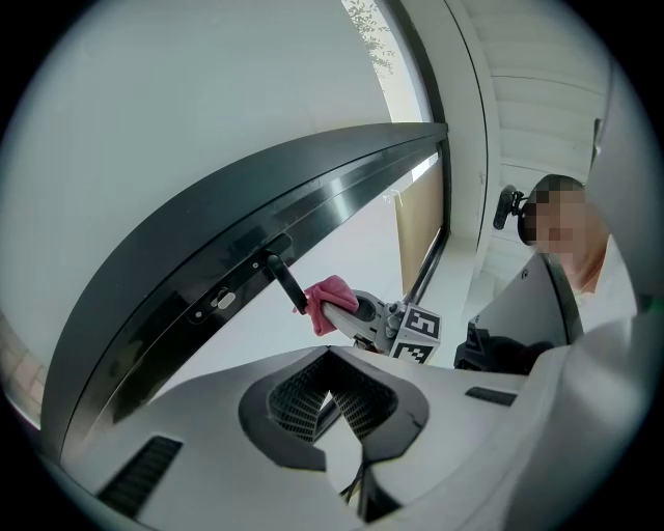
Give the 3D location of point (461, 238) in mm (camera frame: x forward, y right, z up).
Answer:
(1121, 1119, 212)

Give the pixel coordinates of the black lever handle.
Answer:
(282, 277)

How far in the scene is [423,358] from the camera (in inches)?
7.66

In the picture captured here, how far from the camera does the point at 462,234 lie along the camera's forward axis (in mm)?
1119

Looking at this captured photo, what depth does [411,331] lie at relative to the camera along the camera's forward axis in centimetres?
20.1

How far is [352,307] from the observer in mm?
254

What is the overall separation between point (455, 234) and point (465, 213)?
20.6cm

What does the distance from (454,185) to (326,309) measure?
1391 mm

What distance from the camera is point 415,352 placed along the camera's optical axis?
0.194m

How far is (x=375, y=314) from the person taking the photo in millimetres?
261

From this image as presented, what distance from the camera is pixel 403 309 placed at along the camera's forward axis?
0.806 feet

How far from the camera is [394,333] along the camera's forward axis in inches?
8.83

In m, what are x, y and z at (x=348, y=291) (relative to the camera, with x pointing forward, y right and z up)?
(0.262, 0.029, -0.050)
